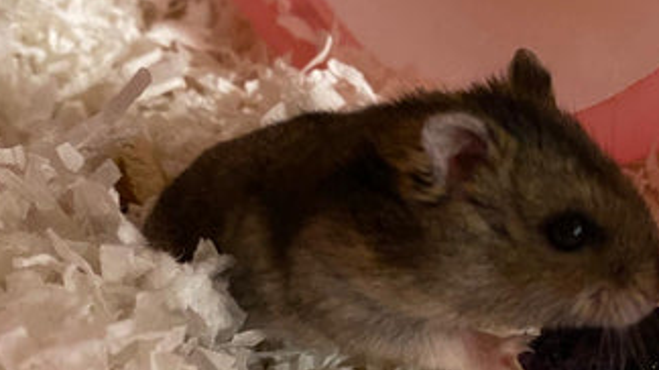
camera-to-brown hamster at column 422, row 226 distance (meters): 0.25
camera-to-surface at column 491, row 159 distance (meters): 0.25
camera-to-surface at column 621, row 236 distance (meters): 0.25
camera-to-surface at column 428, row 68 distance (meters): 0.34
